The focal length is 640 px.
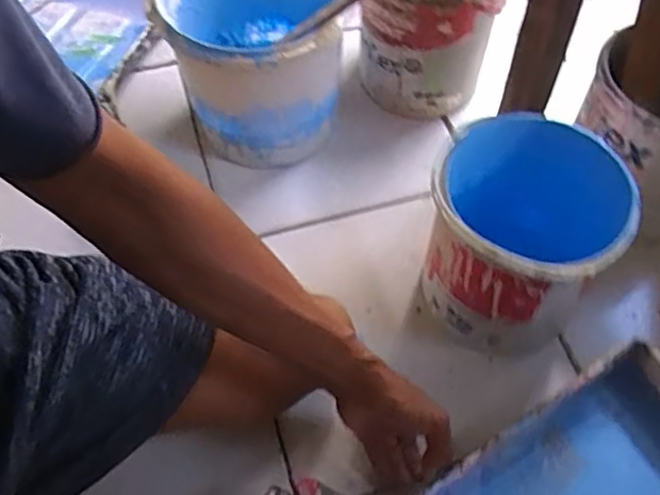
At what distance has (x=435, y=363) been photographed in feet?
2.256

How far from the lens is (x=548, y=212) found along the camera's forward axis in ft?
2.168

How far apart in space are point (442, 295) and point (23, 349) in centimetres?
39.0

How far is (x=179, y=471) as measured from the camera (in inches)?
24.68

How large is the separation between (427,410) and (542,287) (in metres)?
0.154

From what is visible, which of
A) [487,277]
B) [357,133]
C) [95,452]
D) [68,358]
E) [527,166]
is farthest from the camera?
[357,133]

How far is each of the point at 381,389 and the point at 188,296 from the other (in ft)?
0.544

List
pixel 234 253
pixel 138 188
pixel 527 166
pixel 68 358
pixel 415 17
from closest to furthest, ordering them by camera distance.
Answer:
pixel 138 188 < pixel 234 253 < pixel 68 358 < pixel 527 166 < pixel 415 17

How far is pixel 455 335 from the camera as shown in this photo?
674mm

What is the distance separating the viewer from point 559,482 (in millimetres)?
572

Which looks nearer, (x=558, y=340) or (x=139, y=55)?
(x=558, y=340)

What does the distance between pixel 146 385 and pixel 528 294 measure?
33.3 cm

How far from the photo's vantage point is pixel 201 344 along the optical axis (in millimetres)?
515

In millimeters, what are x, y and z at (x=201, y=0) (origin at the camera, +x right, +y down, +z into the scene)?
(-147, -286, 764)

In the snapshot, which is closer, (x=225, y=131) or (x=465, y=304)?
(x=465, y=304)

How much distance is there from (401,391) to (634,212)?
0.859ft

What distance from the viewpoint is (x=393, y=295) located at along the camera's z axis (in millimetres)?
713

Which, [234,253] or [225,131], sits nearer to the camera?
[234,253]

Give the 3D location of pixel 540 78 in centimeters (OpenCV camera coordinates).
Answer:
(22.6, -18.1, 67.6)

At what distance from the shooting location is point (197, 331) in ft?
1.693

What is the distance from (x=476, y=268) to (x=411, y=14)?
31.6 cm

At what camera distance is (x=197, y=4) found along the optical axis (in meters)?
0.764

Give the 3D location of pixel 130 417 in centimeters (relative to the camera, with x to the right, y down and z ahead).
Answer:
(-15.7, 13.5, 50.8)
